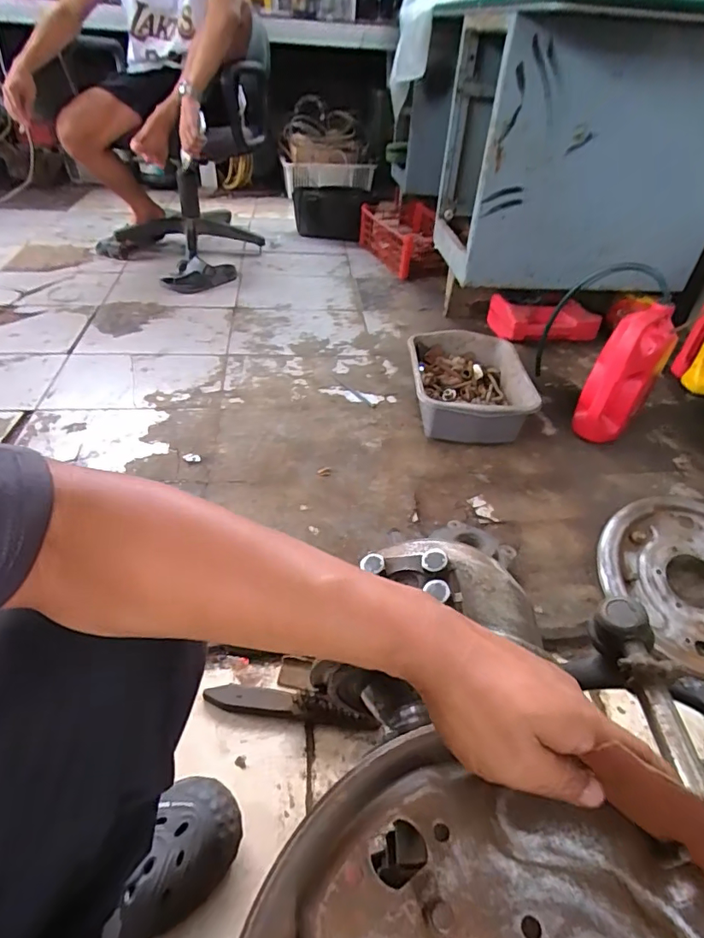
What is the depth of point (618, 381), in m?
1.046
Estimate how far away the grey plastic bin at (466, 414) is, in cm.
117.5
